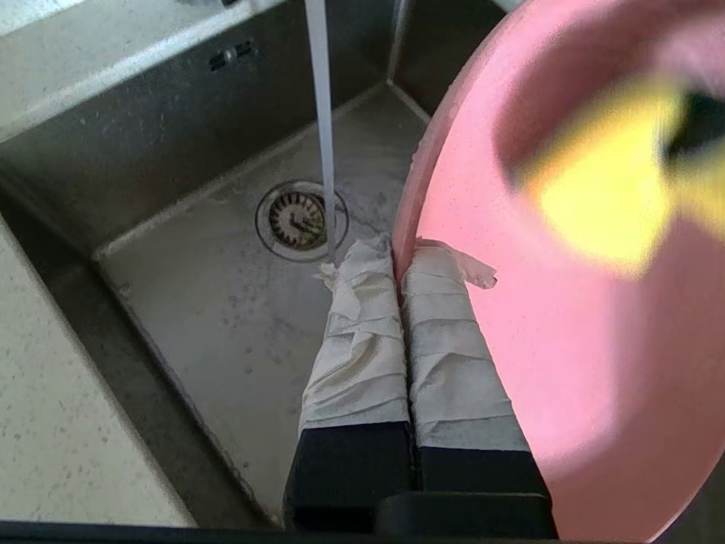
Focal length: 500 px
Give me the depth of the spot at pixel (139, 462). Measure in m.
Its depth is about 0.309m.

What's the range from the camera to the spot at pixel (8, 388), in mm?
I'd say 319mm.

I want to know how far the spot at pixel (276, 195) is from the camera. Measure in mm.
It's about 641mm away.

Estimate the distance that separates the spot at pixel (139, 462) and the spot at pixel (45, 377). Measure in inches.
I get 3.5in.

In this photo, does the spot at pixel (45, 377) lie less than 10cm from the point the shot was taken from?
No

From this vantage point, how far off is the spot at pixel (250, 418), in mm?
Its depth is about 541mm.

